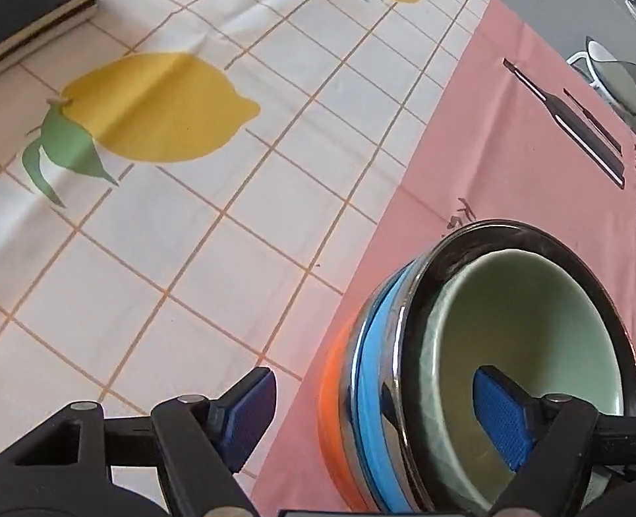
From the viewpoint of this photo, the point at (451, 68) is 0.359 metres away.
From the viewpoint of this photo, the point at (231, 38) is 0.272 metres away.
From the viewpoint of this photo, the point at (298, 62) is 0.288 metres away.
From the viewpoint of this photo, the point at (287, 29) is 0.296 metres away.
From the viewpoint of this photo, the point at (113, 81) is 0.228 metres away.
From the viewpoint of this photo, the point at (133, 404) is 0.180 metres away.
